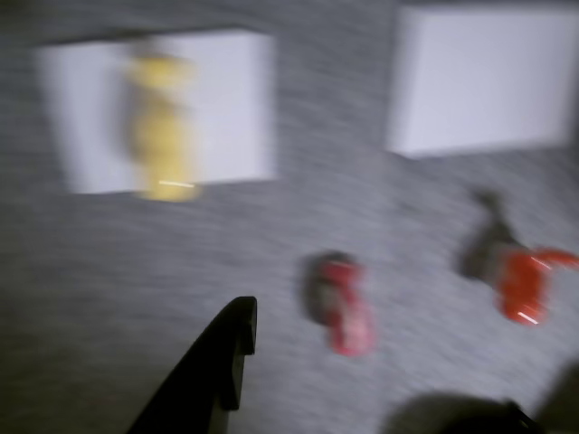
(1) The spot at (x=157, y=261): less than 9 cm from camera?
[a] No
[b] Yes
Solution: [a] No
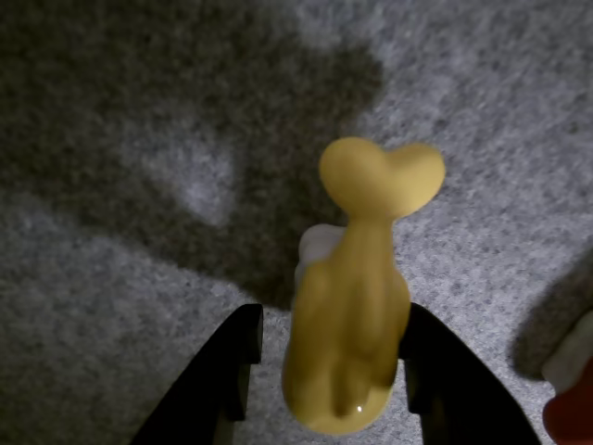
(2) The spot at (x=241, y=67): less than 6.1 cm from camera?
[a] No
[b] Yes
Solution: [a] No
